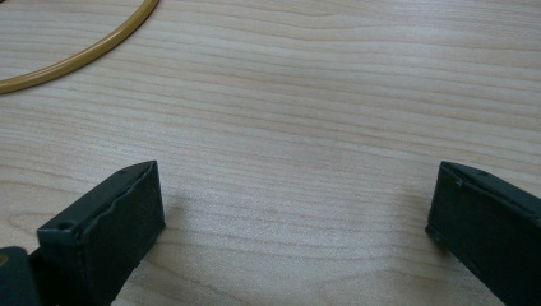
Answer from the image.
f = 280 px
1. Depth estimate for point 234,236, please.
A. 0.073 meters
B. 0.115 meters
B
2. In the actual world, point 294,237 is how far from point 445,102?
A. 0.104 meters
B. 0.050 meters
A
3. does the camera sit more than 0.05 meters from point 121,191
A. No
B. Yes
B
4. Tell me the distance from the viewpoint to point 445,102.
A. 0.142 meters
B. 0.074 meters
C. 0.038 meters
A
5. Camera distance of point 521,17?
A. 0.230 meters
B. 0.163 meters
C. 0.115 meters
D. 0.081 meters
B
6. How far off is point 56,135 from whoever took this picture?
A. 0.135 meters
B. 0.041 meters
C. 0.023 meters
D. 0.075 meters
A
